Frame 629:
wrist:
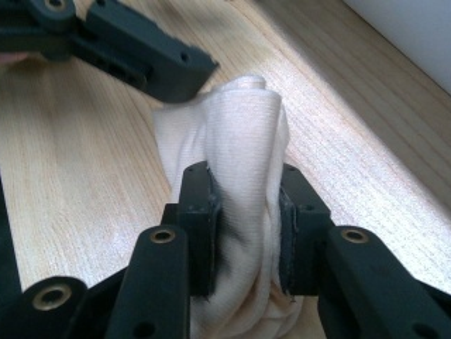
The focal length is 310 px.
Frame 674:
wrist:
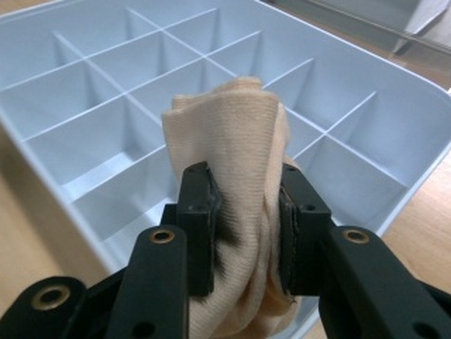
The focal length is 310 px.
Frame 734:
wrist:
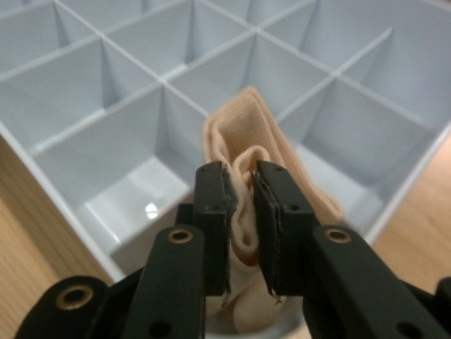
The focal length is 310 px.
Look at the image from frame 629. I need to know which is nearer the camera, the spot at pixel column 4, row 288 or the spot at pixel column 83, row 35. The spot at pixel column 83, row 35 is nearer the lens.
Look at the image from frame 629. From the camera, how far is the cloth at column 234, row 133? 3.0 in or so.
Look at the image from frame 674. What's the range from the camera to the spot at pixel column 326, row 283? Roughly 2.8 in from the viewpoint.
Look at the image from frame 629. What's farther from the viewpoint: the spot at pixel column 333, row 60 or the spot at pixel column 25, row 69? The spot at pixel column 25, row 69.
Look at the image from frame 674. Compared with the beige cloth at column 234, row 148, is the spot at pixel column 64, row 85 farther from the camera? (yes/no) Yes
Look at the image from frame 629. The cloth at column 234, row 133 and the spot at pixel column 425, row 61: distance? approx 3.4 in
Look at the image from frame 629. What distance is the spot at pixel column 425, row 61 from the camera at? The depth is 4.6 in.
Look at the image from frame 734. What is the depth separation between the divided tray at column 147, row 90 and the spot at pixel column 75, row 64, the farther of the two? Around 1.0 in deeper.
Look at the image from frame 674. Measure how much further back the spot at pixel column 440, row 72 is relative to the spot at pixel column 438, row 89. Depth difference is 6.8 in.
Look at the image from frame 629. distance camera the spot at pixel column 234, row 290 I'd estimate 2.9 in.
